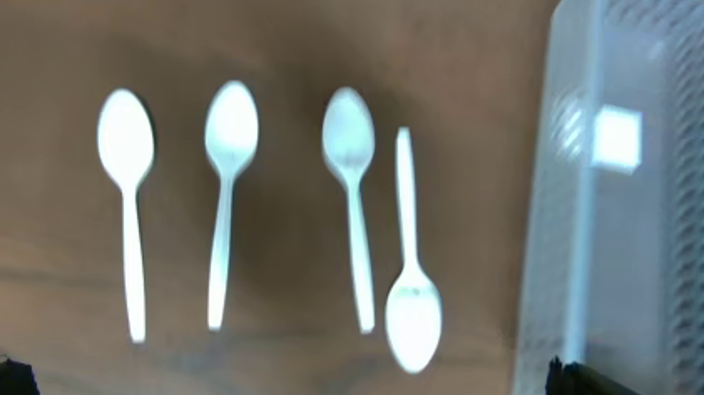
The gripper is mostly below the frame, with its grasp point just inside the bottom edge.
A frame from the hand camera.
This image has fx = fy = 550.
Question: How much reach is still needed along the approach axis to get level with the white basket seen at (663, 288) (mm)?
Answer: 248 millimetres

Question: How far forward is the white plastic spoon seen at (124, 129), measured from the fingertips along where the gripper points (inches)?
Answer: 11.5 inches

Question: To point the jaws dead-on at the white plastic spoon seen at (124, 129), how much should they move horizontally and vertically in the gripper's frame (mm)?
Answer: left: 114 millimetres and down: 52 millimetres

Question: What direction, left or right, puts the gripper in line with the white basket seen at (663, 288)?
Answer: right

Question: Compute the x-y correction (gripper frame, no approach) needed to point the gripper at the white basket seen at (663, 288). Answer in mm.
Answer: right: 269 millimetres and down: 154 millimetres

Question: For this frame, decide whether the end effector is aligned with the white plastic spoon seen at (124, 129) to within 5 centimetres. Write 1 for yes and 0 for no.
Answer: 0

